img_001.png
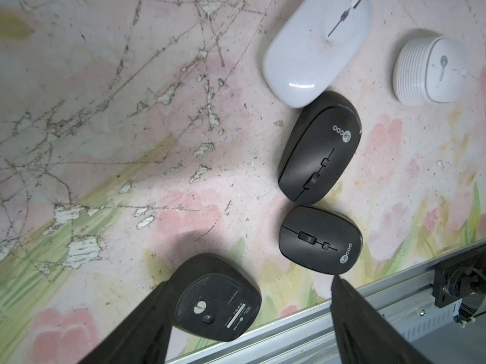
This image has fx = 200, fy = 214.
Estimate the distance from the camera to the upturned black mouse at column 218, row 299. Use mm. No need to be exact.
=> The upturned black mouse at column 218, row 299 sits about 171 millimetres away.
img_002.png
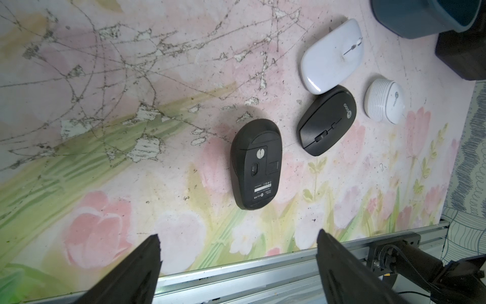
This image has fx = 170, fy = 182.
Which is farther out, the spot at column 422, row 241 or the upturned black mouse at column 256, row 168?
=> The spot at column 422, row 241 is the more distant one.
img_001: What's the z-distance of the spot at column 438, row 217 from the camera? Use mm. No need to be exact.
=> Somewhere near 273 millimetres.
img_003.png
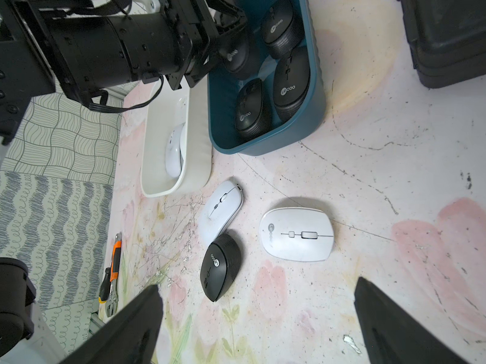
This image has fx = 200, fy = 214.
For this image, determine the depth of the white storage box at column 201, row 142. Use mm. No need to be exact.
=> Maybe 366 millimetres.
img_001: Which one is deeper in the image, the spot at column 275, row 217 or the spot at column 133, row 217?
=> My answer is the spot at column 275, row 217.
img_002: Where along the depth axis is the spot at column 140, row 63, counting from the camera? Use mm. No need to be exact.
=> That's 147 millimetres.
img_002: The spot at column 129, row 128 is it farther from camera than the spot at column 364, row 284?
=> Yes
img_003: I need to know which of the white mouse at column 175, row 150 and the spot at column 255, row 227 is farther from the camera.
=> The white mouse at column 175, row 150.
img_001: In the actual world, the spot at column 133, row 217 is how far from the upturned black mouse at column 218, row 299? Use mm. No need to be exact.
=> Looks like 93 millimetres.
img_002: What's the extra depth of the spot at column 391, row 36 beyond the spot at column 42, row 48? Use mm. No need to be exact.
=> by 158 millimetres
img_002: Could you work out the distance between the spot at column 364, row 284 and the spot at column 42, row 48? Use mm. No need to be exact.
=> They're about 226 millimetres apart.
